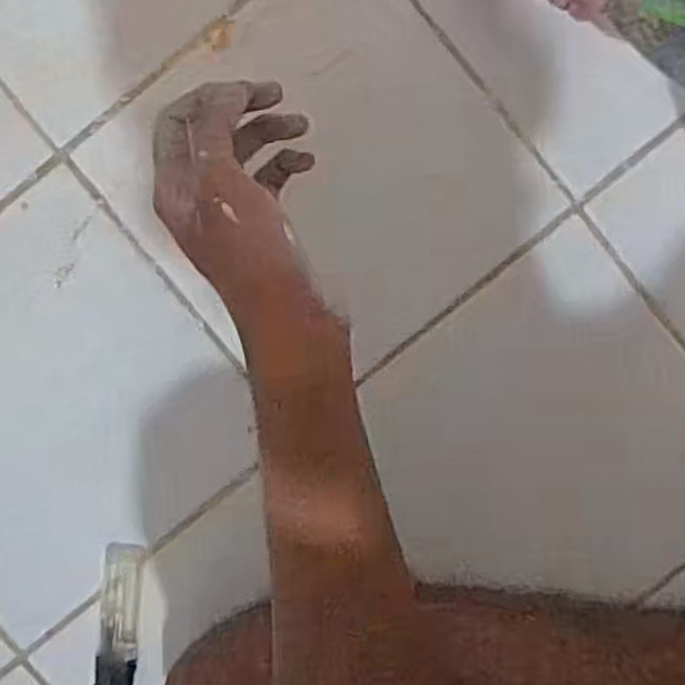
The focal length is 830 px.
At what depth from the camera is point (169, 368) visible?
467 mm

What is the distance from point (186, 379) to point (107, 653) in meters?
0.16

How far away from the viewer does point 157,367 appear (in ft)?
1.53

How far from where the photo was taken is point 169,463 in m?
0.48

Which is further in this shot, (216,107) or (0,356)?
(0,356)

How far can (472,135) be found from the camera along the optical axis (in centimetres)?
45.4

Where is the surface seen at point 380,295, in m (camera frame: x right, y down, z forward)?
(0.021, -0.026, 0.462)

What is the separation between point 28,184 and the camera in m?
0.44

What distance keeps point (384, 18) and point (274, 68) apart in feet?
0.21

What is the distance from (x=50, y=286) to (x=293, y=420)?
0.585 ft

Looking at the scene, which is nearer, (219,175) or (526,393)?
(219,175)

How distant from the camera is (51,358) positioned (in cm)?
45.7

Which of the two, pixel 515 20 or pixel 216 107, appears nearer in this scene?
pixel 216 107

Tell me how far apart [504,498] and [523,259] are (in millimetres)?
131

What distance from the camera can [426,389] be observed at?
46.6 centimetres

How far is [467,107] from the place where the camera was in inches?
17.78

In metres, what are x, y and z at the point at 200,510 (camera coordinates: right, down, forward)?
(-0.082, 0.096, 0.483)

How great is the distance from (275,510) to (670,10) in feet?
0.89

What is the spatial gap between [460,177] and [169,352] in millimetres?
189

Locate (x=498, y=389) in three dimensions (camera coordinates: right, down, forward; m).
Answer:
(0.086, 0.025, 0.469)

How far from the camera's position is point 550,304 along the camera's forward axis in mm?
468
